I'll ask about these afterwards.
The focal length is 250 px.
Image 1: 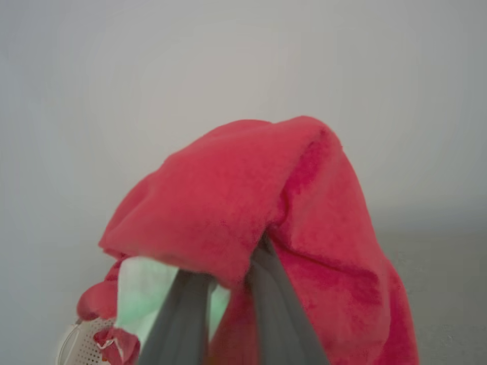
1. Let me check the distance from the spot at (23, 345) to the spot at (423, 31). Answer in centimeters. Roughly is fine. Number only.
96
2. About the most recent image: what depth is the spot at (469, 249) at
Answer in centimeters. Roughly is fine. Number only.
47
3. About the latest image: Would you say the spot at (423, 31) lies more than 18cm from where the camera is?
yes
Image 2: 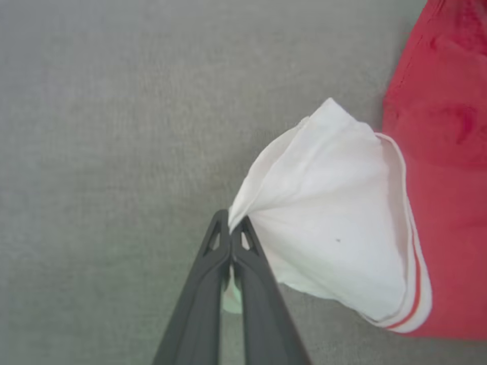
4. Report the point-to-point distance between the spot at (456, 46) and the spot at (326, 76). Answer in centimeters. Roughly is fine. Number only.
14
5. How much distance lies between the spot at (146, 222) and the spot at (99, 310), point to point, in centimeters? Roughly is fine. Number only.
6
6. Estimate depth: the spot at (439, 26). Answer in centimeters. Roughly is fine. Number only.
24
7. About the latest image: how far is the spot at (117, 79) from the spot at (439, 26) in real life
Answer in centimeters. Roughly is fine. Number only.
32
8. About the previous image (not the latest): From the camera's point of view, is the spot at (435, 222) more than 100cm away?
no
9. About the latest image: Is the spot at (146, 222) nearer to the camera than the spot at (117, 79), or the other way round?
spot at (146, 222)
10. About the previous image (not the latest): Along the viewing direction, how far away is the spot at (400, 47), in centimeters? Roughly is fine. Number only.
36
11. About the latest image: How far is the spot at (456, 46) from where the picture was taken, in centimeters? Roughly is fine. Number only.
23
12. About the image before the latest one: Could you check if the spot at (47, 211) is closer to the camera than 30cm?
no
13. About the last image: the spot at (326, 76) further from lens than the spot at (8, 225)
yes
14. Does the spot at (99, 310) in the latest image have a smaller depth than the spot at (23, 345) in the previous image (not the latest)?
yes
